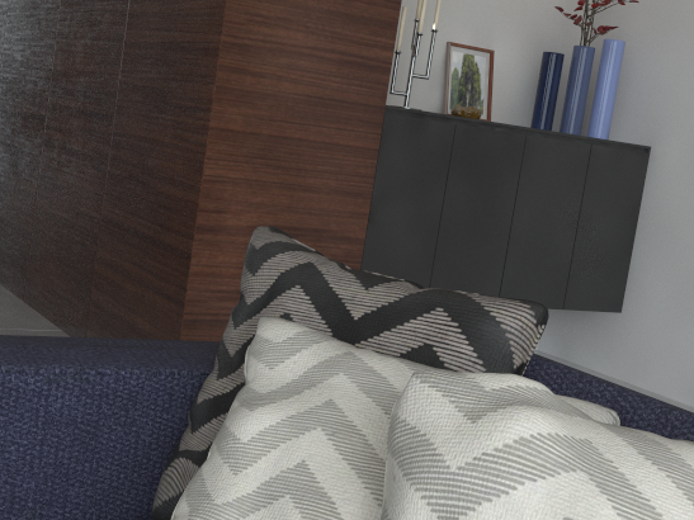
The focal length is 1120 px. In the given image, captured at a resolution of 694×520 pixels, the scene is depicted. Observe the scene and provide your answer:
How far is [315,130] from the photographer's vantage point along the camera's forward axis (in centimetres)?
314

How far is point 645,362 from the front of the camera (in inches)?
154

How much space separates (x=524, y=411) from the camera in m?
0.94

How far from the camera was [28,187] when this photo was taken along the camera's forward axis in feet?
13.9

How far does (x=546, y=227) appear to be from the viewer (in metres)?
3.72

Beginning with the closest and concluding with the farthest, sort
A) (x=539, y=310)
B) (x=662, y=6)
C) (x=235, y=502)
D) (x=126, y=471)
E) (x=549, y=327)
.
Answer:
(x=235, y=502) → (x=539, y=310) → (x=126, y=471) → (x=662, y=6) → (x=549, y=327)

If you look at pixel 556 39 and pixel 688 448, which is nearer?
pixel 688 448

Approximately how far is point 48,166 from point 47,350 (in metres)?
2.80

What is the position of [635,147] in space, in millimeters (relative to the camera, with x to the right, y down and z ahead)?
(976, -384, 3900)

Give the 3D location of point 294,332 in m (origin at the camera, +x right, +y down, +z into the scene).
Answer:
(-0.06, 0.08, 1.26)

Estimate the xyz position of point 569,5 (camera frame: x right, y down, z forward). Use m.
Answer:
(0.80, -0.93, 4.13)

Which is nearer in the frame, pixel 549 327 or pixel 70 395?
pixel 70 395

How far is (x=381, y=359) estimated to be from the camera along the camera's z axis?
3.96 ft

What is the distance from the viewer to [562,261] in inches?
149

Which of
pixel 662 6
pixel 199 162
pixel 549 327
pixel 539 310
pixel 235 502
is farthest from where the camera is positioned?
pixel 549 327

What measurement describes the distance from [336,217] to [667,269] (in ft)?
4.19

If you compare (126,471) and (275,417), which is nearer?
(275,417)

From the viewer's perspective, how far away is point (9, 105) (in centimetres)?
454

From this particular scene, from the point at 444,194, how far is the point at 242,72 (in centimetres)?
81

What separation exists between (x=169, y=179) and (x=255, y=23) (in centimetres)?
51

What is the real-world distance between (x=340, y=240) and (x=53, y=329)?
1.19 metres

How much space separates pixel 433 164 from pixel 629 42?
3.56 feet

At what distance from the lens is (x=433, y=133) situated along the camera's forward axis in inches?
134
